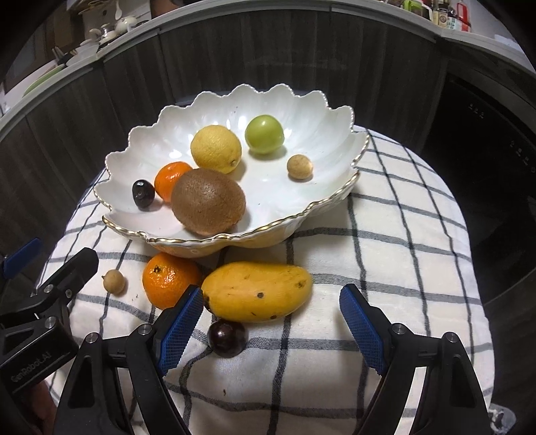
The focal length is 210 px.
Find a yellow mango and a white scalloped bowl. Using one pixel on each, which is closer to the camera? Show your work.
Yellow mango: pixel (243, 292), depth ≈ 11.6 cm
White scalloped bowl: pixel (319, 132), depth ≈ 23.4 cm
Compare the depths: 11.6 < 23.4
Answer: yellow mango
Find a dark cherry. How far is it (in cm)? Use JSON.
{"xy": [227, 340], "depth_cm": 11.9}
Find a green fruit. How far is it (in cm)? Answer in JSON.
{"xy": [265, 136], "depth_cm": 21.8}
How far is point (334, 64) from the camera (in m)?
0.479
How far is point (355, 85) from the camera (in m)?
0.523
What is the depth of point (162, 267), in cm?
13.1
